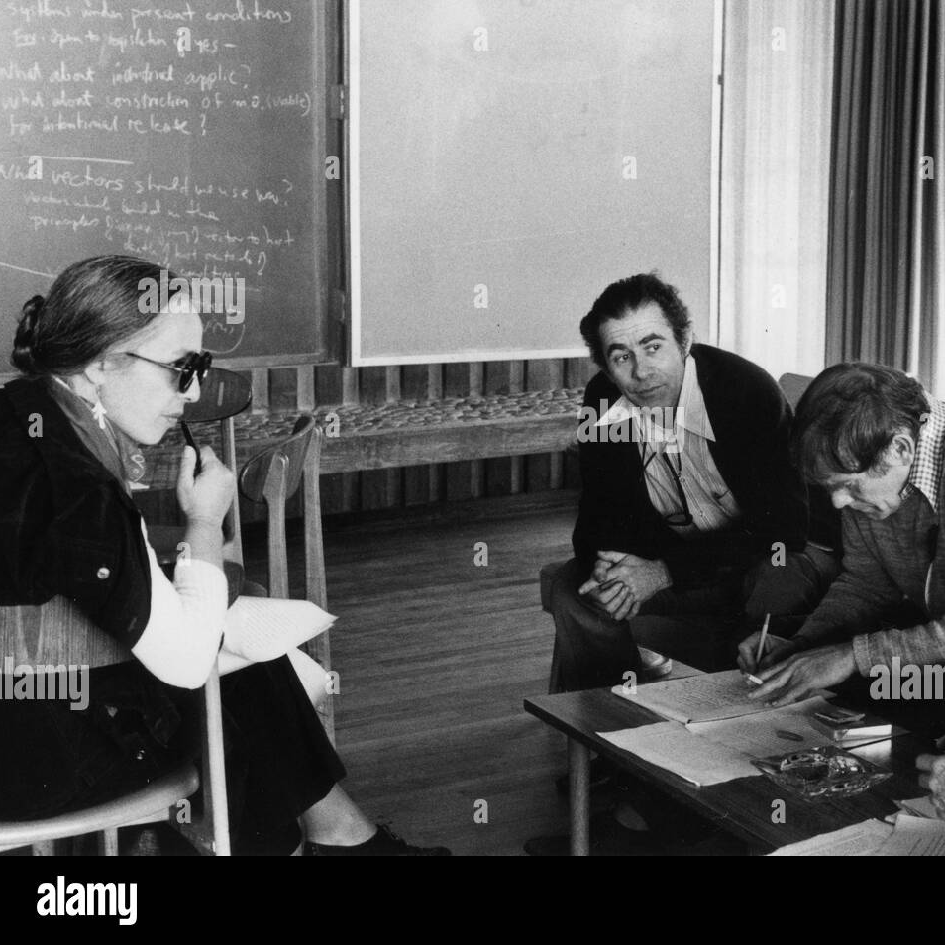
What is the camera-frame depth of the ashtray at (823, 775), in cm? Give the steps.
Edge pixels: (767, 777), (883, 768)
Real size across the line of sight: about 15.7 cm
Size in pixels = sqrt((883 - 767)^2 + (777 - 768)^2) = 116 px
Focal length: about 1570 px
Distance = focal length * real size / size in pixels = 1570 * 15.7 / 116 = 212.5 cm
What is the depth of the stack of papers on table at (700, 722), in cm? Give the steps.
Edge pixels: (604, 740), (823, 699)
Real size across the line of sight: about 32.9 cm
Size in pixels = sqrt((823 - 604)^2 + (740 - 699)^2) = 223 px
Distance = focal length * real size / size in pixels = 1570 * 32.9 / 223 = 231.6 cm
